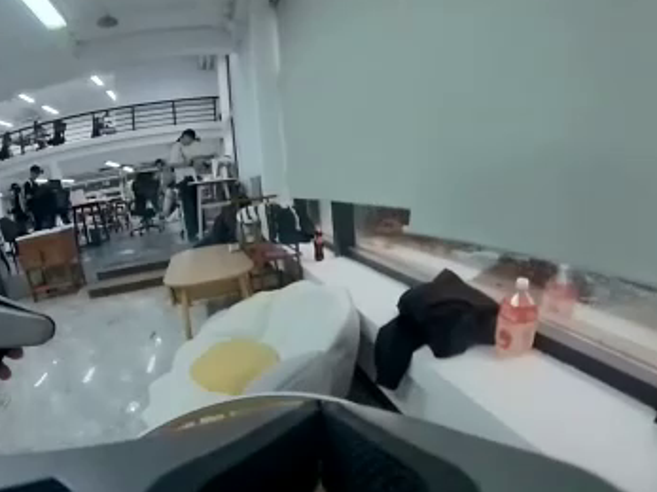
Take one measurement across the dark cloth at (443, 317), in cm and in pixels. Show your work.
Actual span: about 36.9 cm
Edges: (375, 349), (489, 297)
Span in pixels = sqrt((489 - 375)^2 + (349 - 297)^2) = 125 px
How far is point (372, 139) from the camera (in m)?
1.13
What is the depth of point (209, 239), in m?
2.42
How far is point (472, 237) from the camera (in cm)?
72.3
